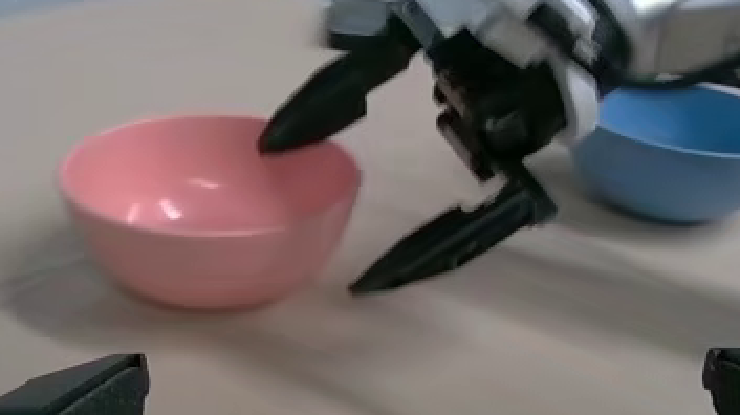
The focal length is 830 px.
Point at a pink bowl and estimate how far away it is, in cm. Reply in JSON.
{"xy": [210, 206], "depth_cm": 40.3}
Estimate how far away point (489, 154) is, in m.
0.326
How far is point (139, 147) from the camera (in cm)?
39.4
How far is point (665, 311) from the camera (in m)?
0.381
